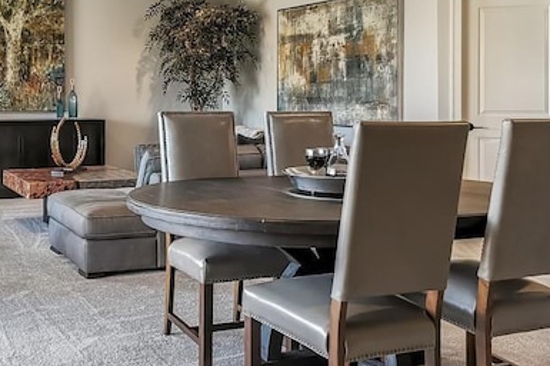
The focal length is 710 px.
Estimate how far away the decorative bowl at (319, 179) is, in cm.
266.6
